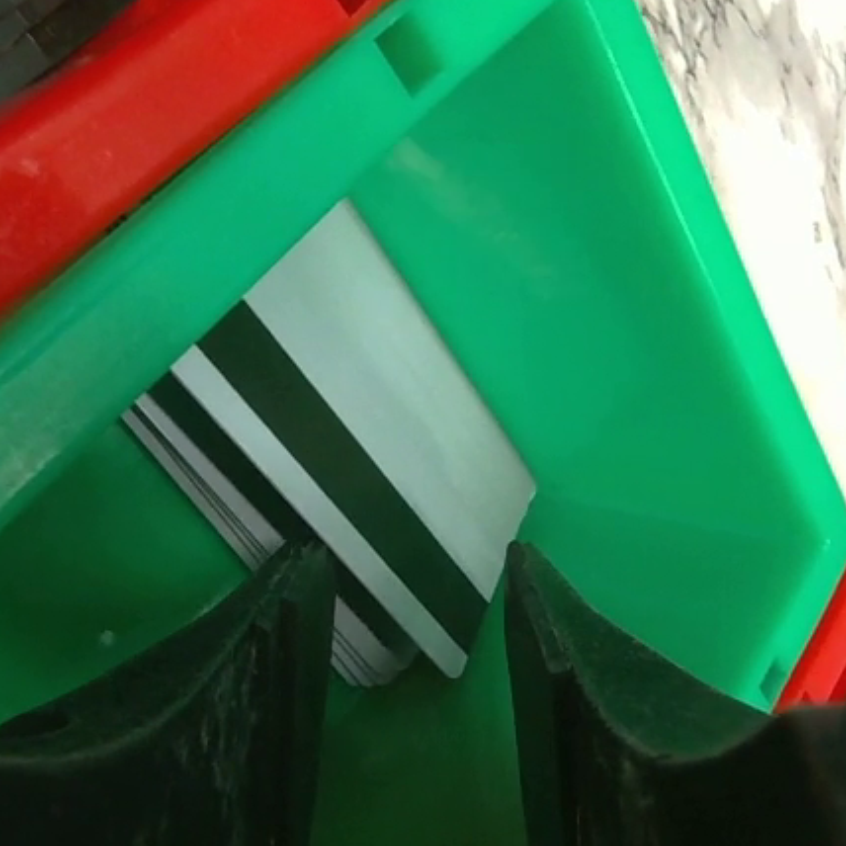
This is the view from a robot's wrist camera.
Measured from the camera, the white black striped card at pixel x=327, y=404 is 16 cm away.
